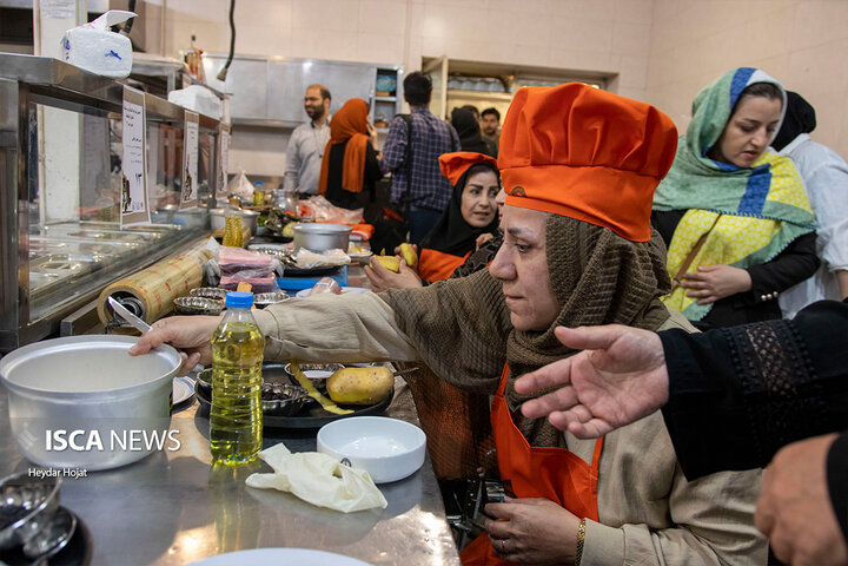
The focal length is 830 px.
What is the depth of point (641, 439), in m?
1.179
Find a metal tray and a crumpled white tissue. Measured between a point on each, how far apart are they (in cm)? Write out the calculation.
Metal tray: at (305, 414), depth ≈ 122.1 cm
Crumpled white tissue: at (318, 480), depth ≈ 102.6 cm
Difference across the image ≈ 6.7 cm
Depth difference = 122.1 - 102.6 = 19.5 cm
Straight-line distance = sqrt(difference across the image^2 + depth difference^2) = sqrt(6.7^2 + 19.5^2) = 20.6 cm
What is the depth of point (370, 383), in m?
1.258
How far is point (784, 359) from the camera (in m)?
0.938
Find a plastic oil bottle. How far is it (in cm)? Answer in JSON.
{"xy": [237, 384], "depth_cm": 109.4}
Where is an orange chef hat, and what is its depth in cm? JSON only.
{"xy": [585, 156], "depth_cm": 125.0}
